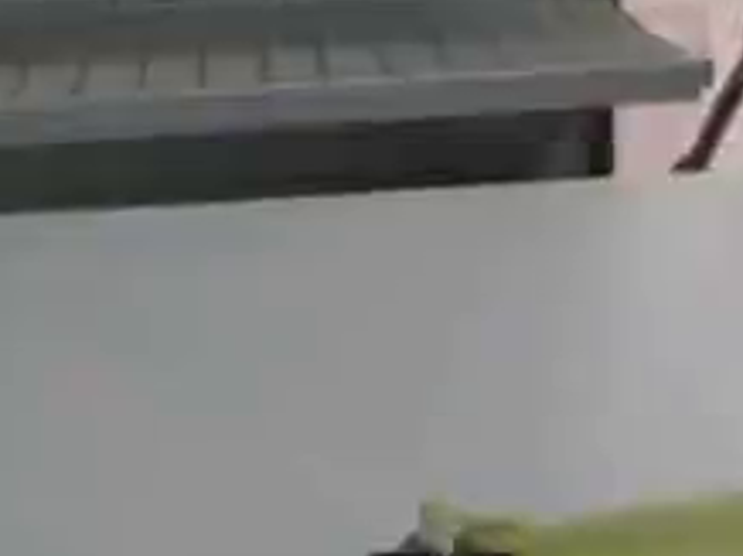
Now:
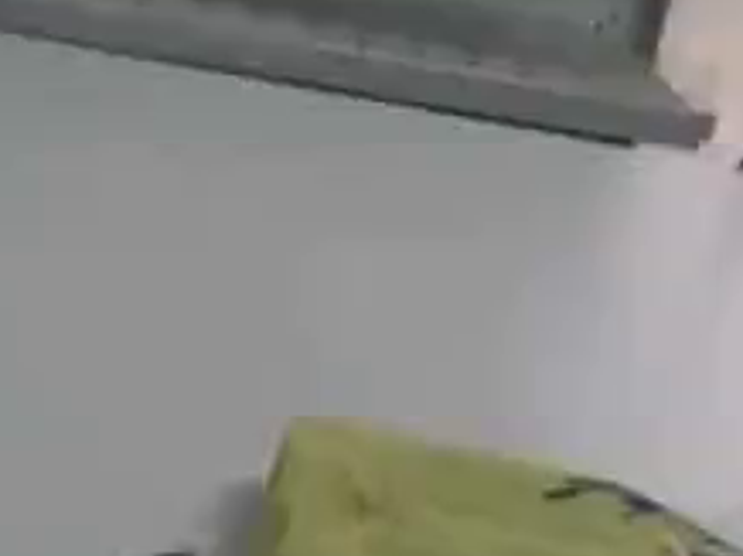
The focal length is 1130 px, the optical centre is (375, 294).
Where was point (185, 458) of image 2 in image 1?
out of view
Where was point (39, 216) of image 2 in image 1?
[98, 535]
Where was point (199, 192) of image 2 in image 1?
[262, 422]
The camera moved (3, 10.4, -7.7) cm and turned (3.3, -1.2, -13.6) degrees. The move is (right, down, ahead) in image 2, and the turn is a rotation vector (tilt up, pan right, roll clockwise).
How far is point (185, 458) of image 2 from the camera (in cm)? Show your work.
Same point in image 1: out of view, so can't triangulate
Depth by eye ≈ 29.6 cm
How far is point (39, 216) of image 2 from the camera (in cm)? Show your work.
Same point in image 1: (98, 535)
Lens distortion: small
Without the rotation = (98, 535) rotated by (-3.3, 1.2, 13.6) degrees = (63, 532)
Shift in y = 532 - 216 = 316 px
Pixels from centre = 532 - 294 = 238 px
Depth = (focal length × move down - pixels from centre × move ahead) / shift = (1130 × 10.4 - 238 × (-7.7)) / 316 = (11752 - (-1832.6)) / 316 = 13584.6 / 316 = 43.0 cm
